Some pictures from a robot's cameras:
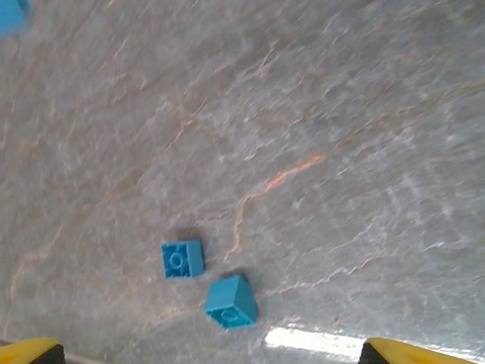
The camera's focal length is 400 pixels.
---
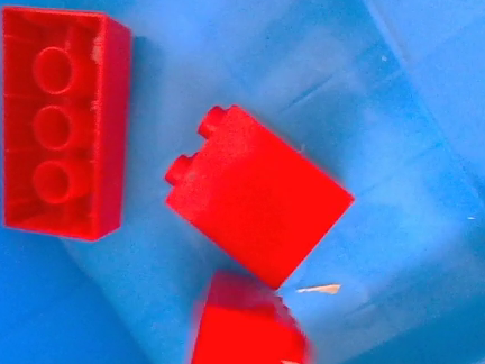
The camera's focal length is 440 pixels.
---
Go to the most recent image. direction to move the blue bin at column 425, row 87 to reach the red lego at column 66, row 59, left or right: left
